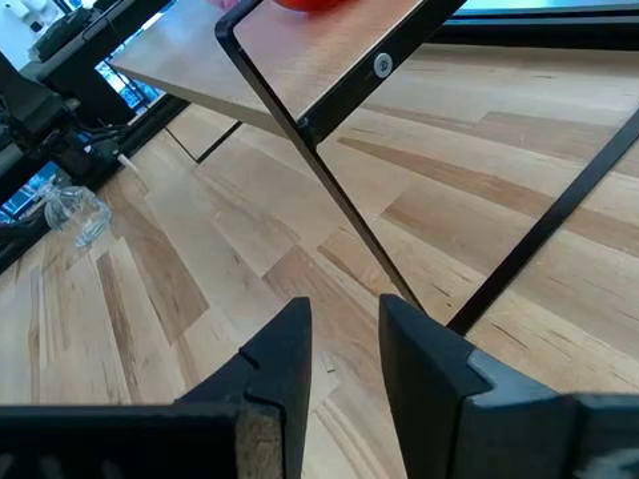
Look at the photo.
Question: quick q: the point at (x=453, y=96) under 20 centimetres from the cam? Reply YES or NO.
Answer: NO.

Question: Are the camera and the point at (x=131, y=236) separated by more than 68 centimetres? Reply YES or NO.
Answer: NO.

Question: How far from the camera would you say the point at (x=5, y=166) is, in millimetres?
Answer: 916 millimetres.

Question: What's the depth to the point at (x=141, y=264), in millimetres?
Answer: 440 millimetres.

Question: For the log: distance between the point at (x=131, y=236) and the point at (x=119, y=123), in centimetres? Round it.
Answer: 67 centimetres.

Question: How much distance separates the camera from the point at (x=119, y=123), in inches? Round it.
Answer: 41 inches.

